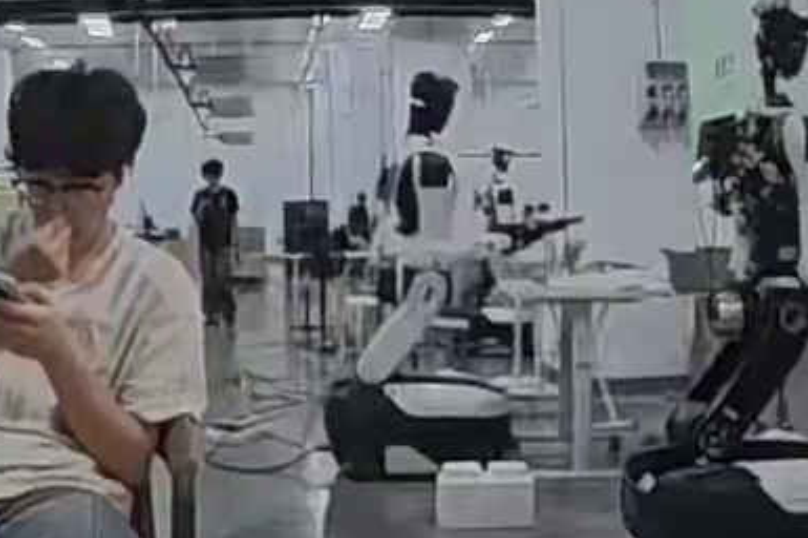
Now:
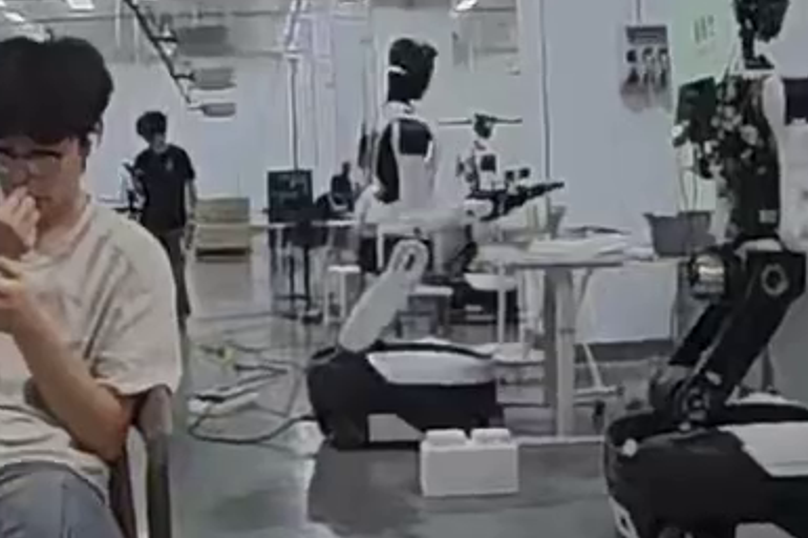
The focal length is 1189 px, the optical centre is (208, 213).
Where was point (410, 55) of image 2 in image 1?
[430, 88]
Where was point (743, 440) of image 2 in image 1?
[760, 476]
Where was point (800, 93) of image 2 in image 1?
out of view
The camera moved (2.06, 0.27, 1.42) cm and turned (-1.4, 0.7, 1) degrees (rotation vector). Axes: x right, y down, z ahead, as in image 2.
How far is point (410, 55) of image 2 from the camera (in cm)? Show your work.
In image 1: (430, 88)
Lens distortion: small
Without the rotation = (430, 88) rotated by (1.4, -0.7, -1) degrees = (413, 55)
Parallax in x = 413 - 410 = 3 px, too small to triangulate
Depth ≈ 465.4 cm
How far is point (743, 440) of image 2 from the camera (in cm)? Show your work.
In image 1: (760, 476)
Lens distortion: too large to triangulate
Depth ≈ 275.9 cm
